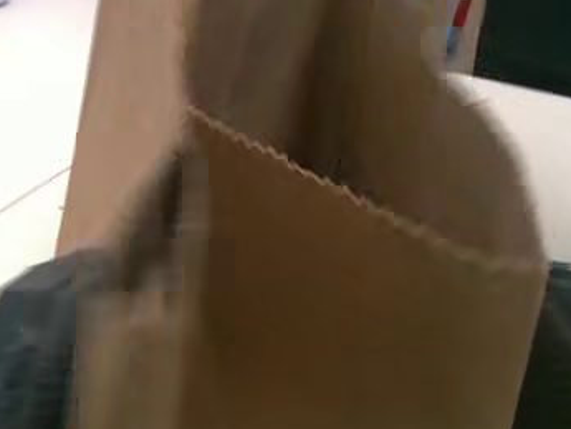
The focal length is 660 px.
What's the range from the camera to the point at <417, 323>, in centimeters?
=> Maybe 6.6 centimeters.
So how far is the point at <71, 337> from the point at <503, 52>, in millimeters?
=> It's about 948 millimeters.
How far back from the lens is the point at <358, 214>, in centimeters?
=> Maybe 6.4 centimeters.
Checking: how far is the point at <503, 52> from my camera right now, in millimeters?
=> Somewhere near 925 millimeters.
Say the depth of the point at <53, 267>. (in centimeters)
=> Estimated at 7.6 centimeters.
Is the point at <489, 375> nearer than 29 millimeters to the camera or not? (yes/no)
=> No
